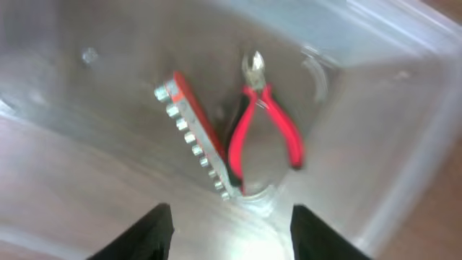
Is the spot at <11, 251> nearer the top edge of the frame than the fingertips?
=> no
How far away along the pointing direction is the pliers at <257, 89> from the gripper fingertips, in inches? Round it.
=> about 5in
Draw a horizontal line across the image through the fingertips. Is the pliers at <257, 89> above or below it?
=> above
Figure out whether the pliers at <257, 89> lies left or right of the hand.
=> right
